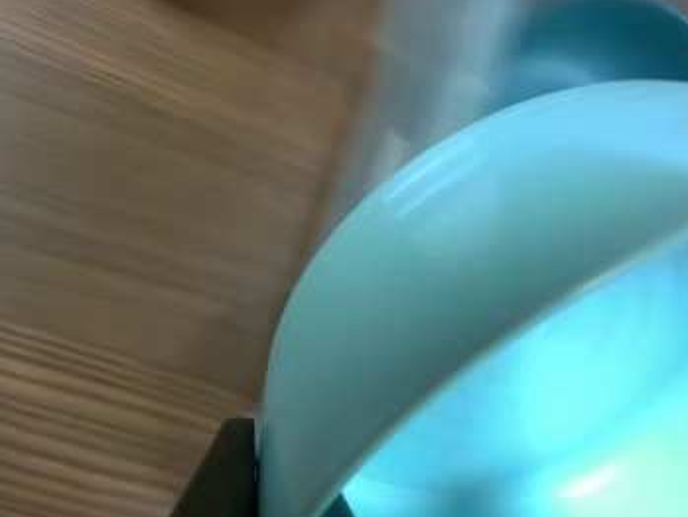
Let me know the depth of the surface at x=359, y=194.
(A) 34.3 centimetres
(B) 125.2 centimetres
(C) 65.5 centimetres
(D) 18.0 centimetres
A

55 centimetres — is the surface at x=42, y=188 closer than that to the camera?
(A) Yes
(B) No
A

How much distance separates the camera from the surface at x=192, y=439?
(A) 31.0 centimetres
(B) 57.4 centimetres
A

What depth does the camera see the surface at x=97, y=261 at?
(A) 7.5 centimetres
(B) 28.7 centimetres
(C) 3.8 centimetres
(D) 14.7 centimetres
B

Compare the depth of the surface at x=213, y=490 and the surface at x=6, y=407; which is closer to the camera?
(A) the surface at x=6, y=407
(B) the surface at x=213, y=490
B

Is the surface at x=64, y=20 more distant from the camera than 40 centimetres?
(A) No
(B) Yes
A

